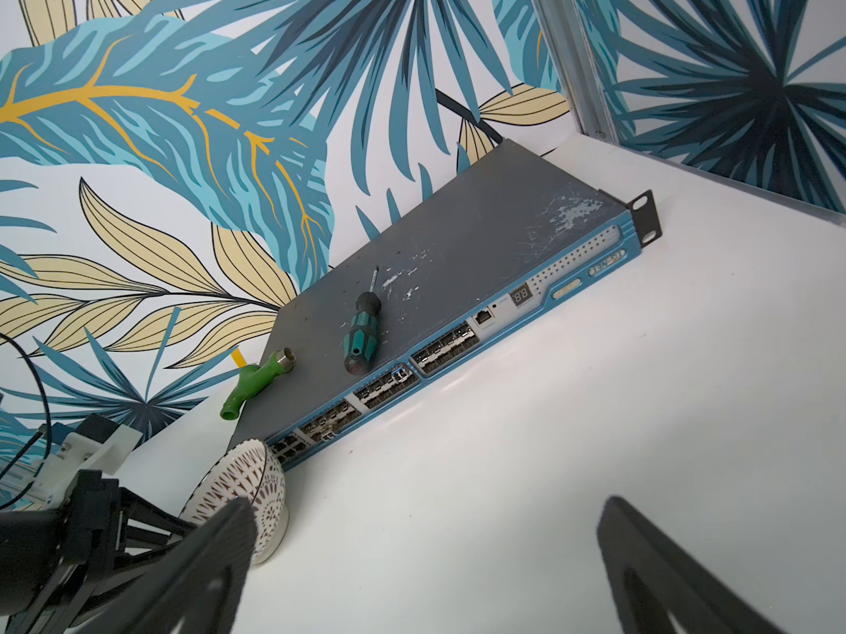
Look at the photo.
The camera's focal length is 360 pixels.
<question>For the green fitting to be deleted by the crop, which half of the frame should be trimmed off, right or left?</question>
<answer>left</answer>
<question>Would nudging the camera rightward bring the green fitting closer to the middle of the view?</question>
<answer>no</answer>
